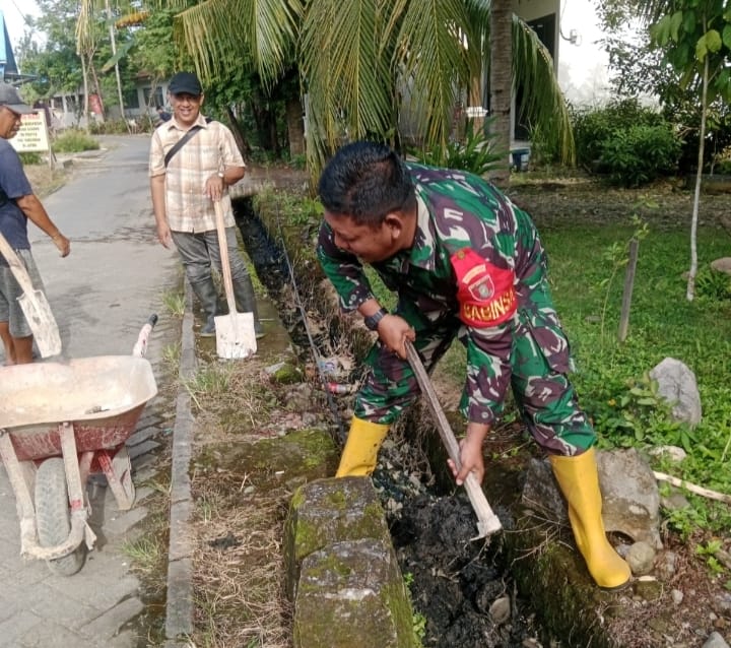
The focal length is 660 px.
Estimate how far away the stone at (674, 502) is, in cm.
249.8
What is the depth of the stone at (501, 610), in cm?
268.0
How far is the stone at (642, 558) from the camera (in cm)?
228.9
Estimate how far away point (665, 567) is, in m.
2.30
